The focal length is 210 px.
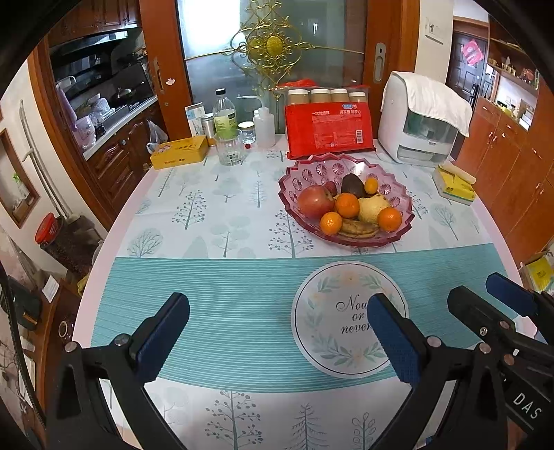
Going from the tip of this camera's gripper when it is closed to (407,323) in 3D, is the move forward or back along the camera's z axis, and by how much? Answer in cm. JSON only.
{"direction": "back", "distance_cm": 5.5}

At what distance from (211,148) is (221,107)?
152 mm

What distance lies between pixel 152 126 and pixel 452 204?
2106 mm

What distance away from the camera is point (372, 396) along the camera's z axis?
0.22 m

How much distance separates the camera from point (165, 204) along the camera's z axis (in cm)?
49.0

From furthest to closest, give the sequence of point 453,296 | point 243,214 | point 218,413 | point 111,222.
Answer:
point 111,222
point 243,214
point 218,413
point 453,296

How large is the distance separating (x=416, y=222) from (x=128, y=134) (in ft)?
6.05

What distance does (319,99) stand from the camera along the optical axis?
19.46 inches

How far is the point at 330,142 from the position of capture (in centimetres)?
54.9

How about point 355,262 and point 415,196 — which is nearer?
point 355,262

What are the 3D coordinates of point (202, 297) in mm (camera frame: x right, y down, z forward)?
(-126, 106, 338)

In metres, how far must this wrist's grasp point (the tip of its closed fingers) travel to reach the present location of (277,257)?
0.26

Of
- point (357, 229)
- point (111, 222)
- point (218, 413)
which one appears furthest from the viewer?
point (111, 222)

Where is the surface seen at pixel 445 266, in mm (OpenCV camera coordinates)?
(363, 68, 346)

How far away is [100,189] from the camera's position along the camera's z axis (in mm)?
963

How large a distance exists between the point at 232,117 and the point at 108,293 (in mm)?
592

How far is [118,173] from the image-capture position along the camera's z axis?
1193 millimetres

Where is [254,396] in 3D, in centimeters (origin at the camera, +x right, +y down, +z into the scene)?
(-3.0, 22.9, 23.7)

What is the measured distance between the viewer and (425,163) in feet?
1.86

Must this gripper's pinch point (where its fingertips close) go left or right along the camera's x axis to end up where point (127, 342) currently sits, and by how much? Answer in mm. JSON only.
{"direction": "left", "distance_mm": 59}

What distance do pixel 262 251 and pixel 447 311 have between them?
38.5 centimetres

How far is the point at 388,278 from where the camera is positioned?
1.130 feet

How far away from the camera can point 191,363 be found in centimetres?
26.6

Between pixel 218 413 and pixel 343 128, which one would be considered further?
pixel 343 128

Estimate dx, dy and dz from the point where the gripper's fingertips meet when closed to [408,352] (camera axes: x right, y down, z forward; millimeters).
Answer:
(53, 12, -68)

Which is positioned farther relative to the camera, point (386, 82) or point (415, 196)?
point (386, 82)

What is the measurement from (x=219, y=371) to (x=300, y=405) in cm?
12.8
